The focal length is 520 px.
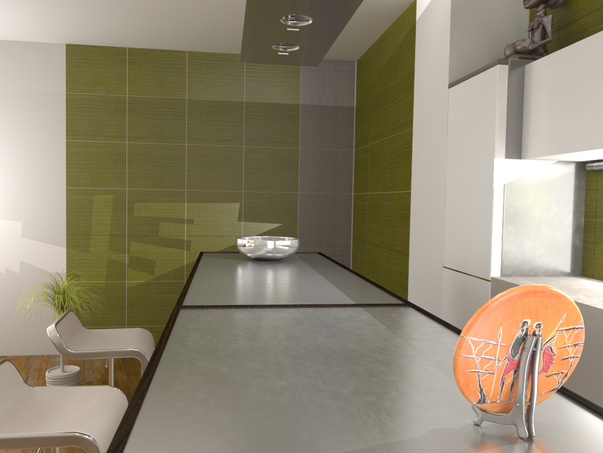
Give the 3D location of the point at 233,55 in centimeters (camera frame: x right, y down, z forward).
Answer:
(-62, -156, 479)

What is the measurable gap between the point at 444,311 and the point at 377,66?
2245 millimetres

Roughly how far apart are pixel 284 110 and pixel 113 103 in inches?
60.5

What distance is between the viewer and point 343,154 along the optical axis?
498cm

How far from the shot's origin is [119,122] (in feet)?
15.3

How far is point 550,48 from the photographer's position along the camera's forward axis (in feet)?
9.06

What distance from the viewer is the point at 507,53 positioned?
2.65m

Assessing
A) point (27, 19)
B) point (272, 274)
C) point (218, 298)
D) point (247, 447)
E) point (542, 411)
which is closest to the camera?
point (247, 447)

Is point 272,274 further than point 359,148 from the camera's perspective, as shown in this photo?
No

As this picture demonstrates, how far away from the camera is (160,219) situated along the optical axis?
4767 millimetres

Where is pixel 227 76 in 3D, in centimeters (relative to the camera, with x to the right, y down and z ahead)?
(-68, -137, 479)

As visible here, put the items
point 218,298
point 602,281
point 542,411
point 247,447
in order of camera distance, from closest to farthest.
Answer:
point 247,447, point 542,411, point 218,298, point 602,281

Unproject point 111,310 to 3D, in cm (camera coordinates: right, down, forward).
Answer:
(-173, 76, 474)

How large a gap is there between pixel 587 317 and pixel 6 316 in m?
4.59

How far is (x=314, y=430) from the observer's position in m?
0.66

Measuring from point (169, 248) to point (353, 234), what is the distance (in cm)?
172

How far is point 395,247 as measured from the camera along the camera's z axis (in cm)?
376

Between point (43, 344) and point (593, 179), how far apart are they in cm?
448

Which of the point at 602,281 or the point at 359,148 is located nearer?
the point at 602,281

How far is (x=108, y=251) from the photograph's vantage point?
471cm

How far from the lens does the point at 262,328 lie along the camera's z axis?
118 cm

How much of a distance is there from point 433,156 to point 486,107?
0.65 meters

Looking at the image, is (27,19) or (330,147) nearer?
(27,19)
